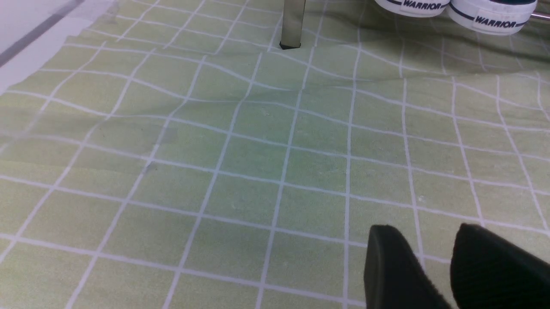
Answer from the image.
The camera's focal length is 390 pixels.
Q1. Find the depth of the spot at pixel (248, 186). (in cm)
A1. Depth: 27.8 cm.

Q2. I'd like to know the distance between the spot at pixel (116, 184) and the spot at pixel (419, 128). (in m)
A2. I'd say 0.248 m.

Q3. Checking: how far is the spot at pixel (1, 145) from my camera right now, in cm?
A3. I'd say 28.1 cm.

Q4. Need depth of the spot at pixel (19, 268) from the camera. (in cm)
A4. 22.0 cm.

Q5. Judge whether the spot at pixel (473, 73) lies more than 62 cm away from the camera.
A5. No

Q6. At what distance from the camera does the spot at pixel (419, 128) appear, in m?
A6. It's 0.338 m away.

